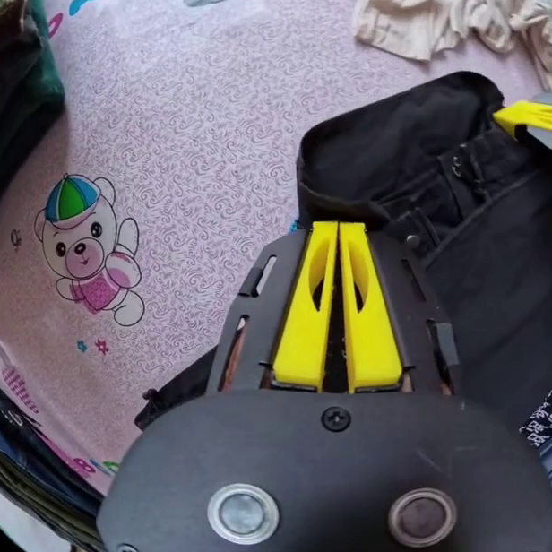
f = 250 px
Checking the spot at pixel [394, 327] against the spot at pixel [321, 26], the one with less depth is the spot at pixel [394, 327].
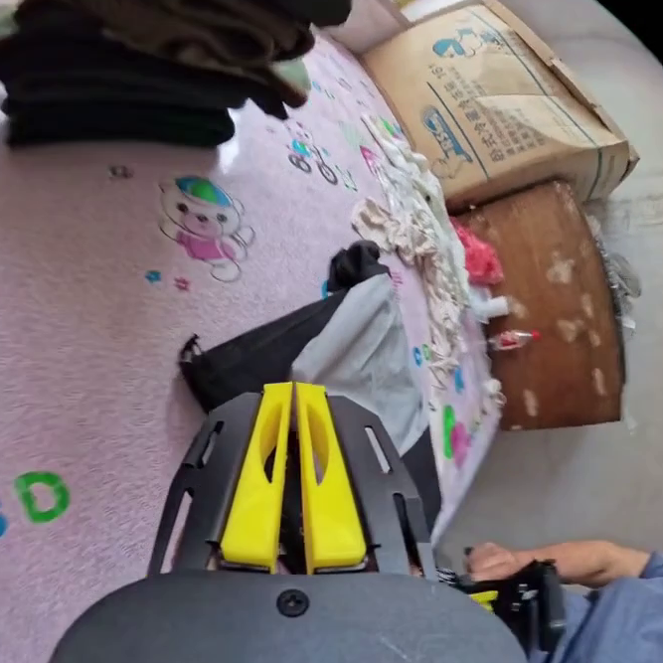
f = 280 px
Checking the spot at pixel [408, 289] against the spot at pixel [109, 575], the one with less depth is the spot at pixel [109, 575].
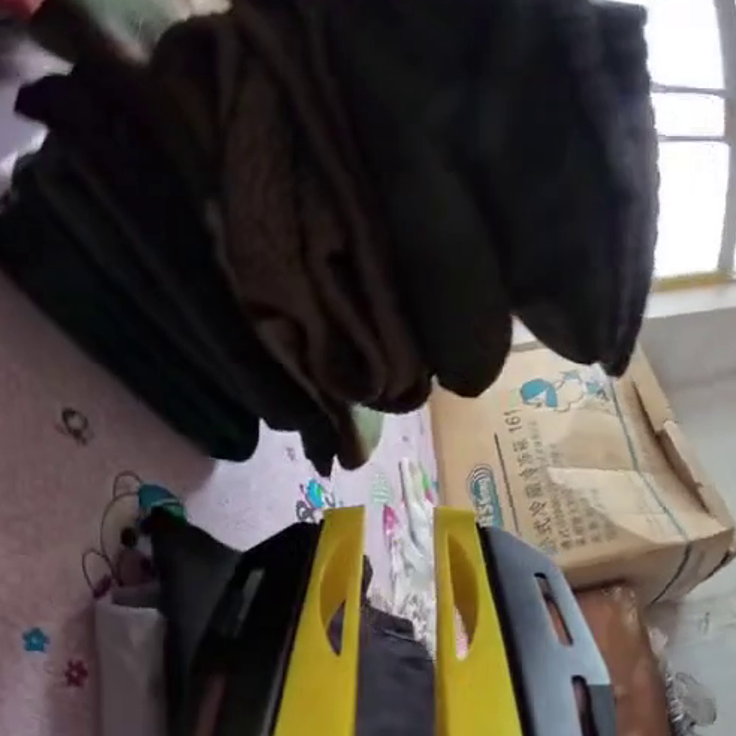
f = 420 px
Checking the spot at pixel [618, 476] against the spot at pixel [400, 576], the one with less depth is the spot at pixel [400, 576].
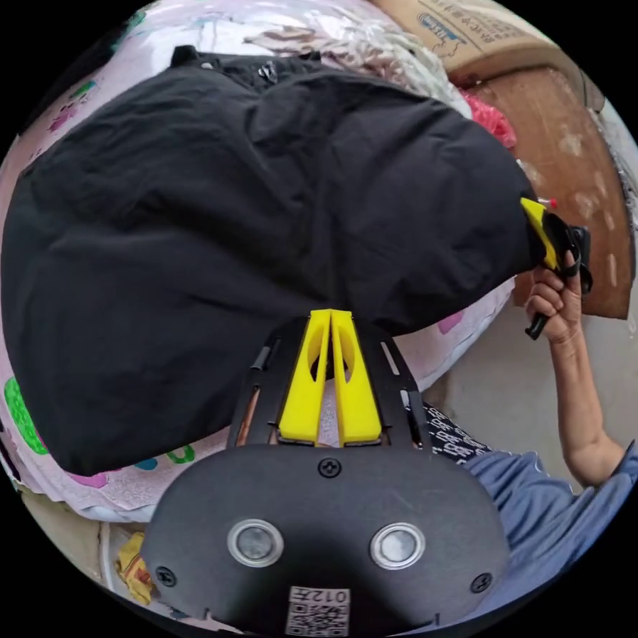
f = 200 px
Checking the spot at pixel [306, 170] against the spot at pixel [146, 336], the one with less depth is the spot at pixel [146, 336].
